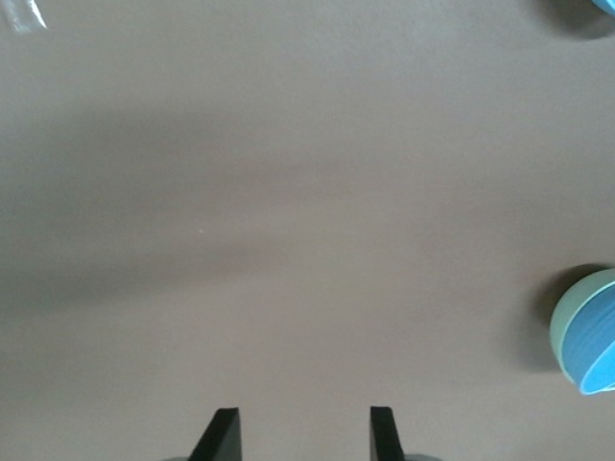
- distance camera to the green bowl at (x=557, y=315): 45.3 cm.
- range to the surface at (x=101, y=308): 43.3 cm.
- the green bowl at (x=557, y=315) distance from the surface at (x=25, y=392): 52.0 cm.
- more remote of the surface at (x=444, y=41) and the surface at (x=345, y=313): The surface at (x=345, y=313).
- dist the surface at (x=101, y=308) to the surface at (x=444, y=41): 37.3 cm.
